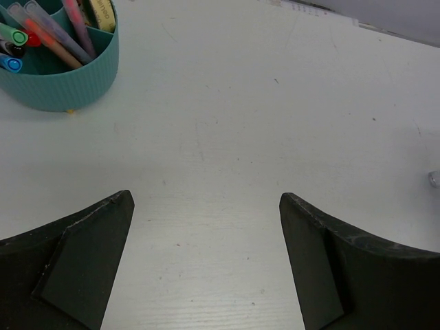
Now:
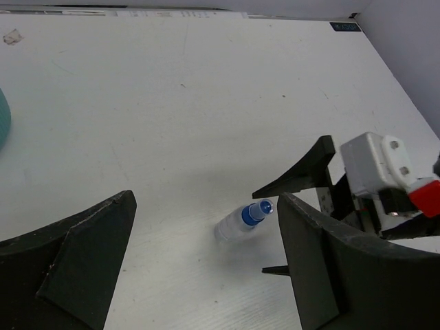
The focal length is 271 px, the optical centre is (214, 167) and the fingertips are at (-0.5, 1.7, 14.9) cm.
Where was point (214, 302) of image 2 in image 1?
[251, 303]
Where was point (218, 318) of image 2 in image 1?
[251, 320]
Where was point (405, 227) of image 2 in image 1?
out of view
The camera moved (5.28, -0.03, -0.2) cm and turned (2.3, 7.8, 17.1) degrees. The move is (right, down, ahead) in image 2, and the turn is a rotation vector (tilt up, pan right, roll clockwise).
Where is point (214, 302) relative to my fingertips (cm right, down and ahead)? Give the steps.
Same point in image 1: (251, 303)
Lens distortion: small
Without the rotation = (251, 303) rotated by (-2.3, -7.8, -17.1) degrees = (255, 302)
Disparity in x = 255 - 214 = 41 px
Pixels from centre = 255 - 214 = 41 px
Depth = (focal length * move right - pixels from centre * move ahead) / disparity = (271 * 5.28 - 41 * (-0.2)) / 41 = (1430.88 - (-8.2)) / 41 = 1439.08 / 41 = 35.1 cm
Right of the camera: about -0.1 cm
Down from the camera: about 17.6 cm
From the fingertips = (right, down, depth) - fingertips = (-0.1, 17.6, 35.1) - (-0.5, 1.7, 14.9) = (0.4, 15.9, 20.2) cm
Would the fingertips close on that exact spot? no
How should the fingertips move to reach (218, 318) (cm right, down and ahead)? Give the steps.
Same point in image 1: (251, 320)
Lens distortion: small
Without the rotation = (251, 320) rotated by (-2.3, -7.8, -17.1) degrees = (260, 319)
Disparity in x = 260 - 218 = 42 px
Pixels from centre = 260 - 214 = 46 px
Depth = (focal length * move right - pixels from centre * move ahead) / disparity = (271 * 5.28 - 46 * (-0.2)) / 42 = (1430.88 - (-9.2)) / 42 = 1440.08 / 42 = 34.3 cm
Right of the camera: about 0.5 cm
Down from the camera: about 19.3 cm
From the fingertips = (right, down, depth) - fingertips = (0.5, 19.3, 34.3) - (-0.5, 1.7, 14.9) = (1.0, 17.6, 19.4) cm
Would the fingertips close on that exact spot? no
